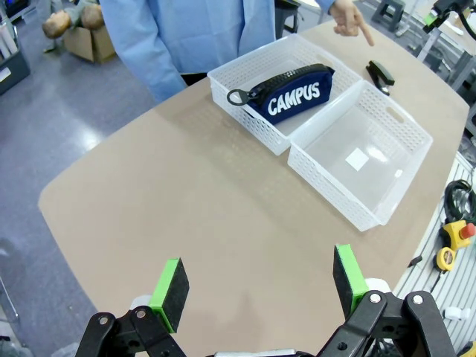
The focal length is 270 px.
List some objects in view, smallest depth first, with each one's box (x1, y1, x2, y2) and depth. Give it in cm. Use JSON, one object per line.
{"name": "navy blue pencil case", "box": [227, 64, 335, 125], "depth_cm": 51.9}
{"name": "white plastic basket", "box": [288, 81, 432, 231], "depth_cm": 54.2}
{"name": "black stapler", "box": [366, 60, 395, 95], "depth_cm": 62.8}
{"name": "white plastic basket", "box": [208, 34, 361, 155], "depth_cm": 63.7}
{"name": "cardboard box", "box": [63, 26, 115, 62], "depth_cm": 176.7}

